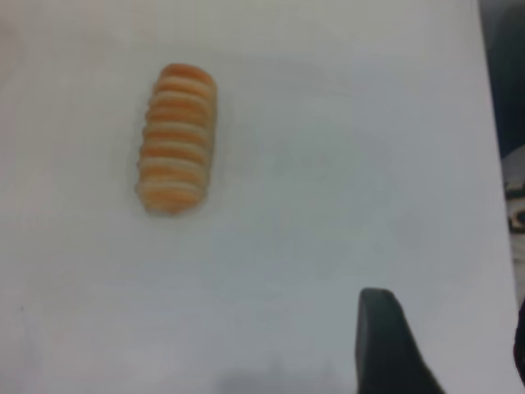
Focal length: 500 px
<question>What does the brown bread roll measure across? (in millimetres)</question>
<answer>62</answer>
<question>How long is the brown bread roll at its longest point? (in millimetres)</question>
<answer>143</answer>
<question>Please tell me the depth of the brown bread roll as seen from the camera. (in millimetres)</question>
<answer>427</answer>
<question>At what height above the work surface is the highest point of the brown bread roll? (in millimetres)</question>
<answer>42</answer>
